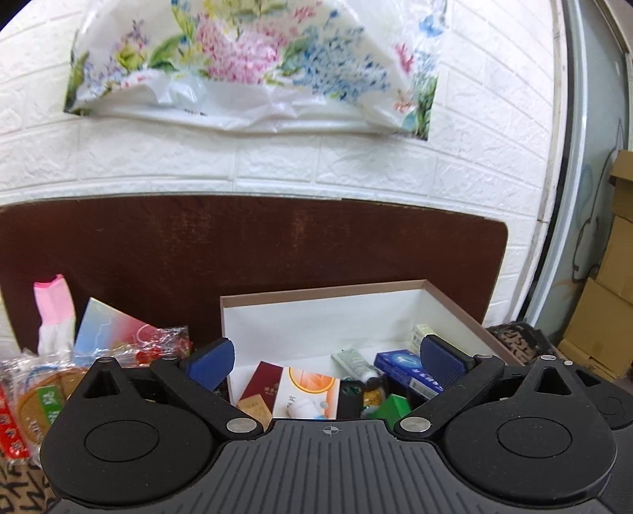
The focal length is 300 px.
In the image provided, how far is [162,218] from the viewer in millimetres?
292

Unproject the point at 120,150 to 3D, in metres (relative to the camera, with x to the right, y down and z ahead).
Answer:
(-0.241, -0.137, 0.260)

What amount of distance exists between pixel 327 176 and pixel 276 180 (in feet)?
0.226

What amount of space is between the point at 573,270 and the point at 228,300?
1.131m

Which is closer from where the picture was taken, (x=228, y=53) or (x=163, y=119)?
(x=228, y=53)

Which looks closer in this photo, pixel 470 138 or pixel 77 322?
pixel 77 322

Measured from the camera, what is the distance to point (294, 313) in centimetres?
38.1

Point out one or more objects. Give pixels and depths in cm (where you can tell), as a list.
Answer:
- pink-and-white glove (55, 312)
- green box (390, 405): 27.4 cm
- dark brown board (253, 245): 34.2 cm
- red-and-blue card (115, 332): 25.2 cm
- blue box (404, 366): 33.1 cm
- orange-and-white carton (309, 390): 29.2 cm

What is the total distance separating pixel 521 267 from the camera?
66.0 centimetres

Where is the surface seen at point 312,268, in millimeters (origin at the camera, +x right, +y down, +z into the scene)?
(-20, 0, 380)

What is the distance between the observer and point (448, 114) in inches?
16.04

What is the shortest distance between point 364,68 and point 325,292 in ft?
0.927

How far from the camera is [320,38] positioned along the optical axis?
24.4 centimetres

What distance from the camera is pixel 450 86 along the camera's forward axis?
38.8 centimetres

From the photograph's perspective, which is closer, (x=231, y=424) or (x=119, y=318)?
(x=231, y=424)

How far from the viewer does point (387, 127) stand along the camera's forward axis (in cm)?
33.3

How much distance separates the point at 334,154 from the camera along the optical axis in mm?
368

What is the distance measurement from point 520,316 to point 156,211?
0.915m
